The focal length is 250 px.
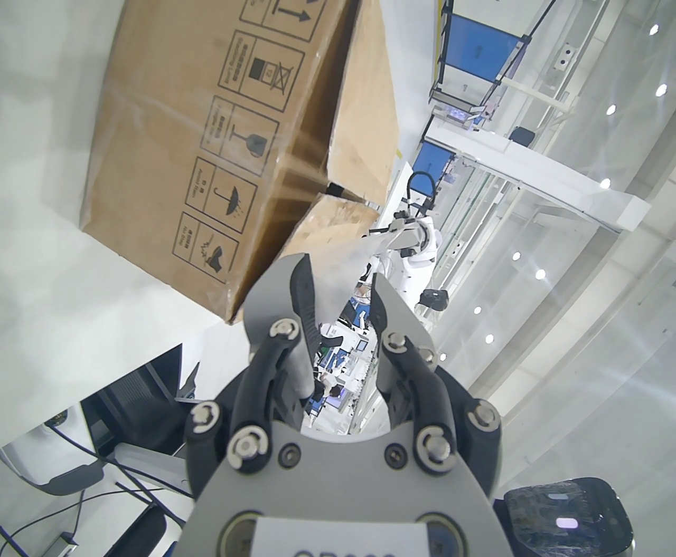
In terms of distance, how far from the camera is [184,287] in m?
0.183

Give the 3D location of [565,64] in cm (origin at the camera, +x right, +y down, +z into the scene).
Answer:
(422.2, -412.8, 429.0)

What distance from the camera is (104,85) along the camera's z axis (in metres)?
0.165

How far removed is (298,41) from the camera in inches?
5.10

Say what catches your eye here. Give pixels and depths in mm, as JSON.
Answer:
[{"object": "box", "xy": [185, 131], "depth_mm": 156}]

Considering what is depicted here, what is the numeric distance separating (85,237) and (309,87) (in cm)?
23.6

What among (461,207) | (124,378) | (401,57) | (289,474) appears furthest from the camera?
(461,207)

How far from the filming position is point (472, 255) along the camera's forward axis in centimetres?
651.4

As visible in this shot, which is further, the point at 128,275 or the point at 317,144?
the point at 128,275

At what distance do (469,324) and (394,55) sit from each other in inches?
252.14

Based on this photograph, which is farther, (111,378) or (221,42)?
(111,378)

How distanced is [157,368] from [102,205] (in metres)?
0.866

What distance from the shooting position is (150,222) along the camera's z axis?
0.584 feet

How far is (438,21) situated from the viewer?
294.0 centimetres

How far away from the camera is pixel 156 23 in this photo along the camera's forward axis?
0.146 m

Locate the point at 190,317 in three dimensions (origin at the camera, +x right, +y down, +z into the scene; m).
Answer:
(-0.257, 0.066, 0.410)

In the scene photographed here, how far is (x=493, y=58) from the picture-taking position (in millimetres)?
3338

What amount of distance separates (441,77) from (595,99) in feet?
10.756
